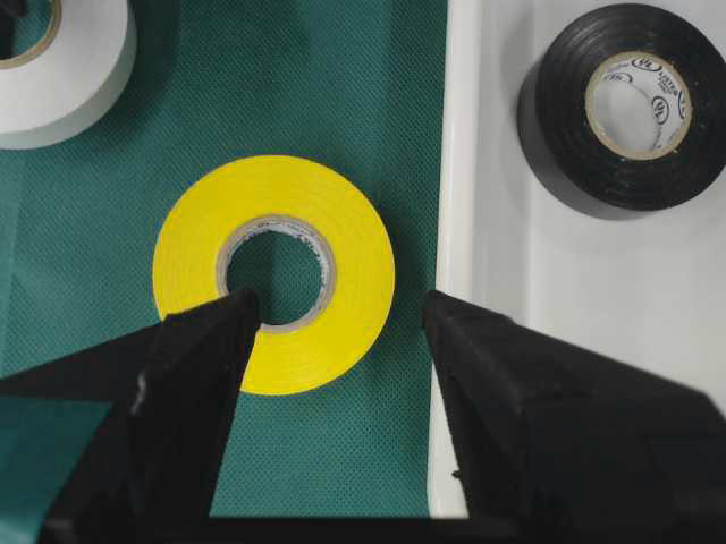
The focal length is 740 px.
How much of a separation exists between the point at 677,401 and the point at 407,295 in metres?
0.161

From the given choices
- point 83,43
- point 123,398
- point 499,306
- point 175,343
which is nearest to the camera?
point 123,398

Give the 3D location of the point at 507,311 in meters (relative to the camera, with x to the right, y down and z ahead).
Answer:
(0.050, 0.010, 0.249)

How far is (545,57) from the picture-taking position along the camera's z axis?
242mm

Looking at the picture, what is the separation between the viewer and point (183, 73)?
9.70 inches

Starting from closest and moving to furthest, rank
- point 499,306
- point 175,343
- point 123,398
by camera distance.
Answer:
point 123,398 < point 175,343 < point 499,306

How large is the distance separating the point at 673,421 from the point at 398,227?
17.1cm

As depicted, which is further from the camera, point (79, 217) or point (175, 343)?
point (79, 217)

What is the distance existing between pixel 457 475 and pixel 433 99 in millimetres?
129

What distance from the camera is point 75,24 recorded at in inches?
8.85

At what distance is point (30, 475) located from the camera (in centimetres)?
7.7

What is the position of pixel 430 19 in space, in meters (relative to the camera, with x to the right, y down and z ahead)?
(0.025, -0.093, 0.259)

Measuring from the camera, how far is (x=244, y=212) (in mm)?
226

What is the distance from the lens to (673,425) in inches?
3.24

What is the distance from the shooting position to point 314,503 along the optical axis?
23.6 cm

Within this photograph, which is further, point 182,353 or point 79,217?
point 79,217

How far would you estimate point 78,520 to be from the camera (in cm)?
7.8

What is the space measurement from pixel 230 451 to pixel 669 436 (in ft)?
0.574

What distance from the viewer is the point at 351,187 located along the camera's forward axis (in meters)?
0.230

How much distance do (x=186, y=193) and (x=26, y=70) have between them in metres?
0.060

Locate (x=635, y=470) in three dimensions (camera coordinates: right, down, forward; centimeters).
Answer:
(3.0, 2.0, 7.9)

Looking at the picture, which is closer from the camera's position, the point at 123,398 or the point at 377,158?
the point at 123,398

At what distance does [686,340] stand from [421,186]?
0.107 meters
